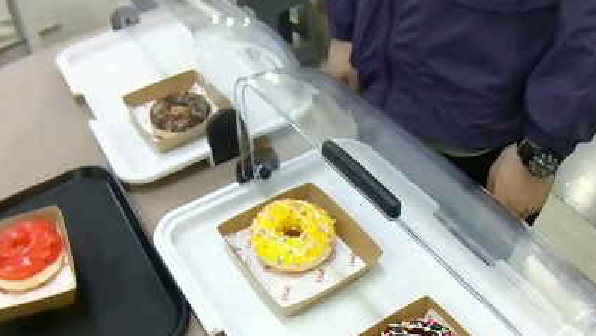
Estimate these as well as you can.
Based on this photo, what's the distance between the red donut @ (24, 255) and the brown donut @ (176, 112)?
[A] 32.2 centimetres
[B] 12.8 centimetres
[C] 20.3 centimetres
A
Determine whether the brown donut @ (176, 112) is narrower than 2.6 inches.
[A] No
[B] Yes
A
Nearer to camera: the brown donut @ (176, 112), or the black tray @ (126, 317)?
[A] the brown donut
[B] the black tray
B
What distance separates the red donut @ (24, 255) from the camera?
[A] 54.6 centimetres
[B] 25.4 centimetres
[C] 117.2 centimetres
A
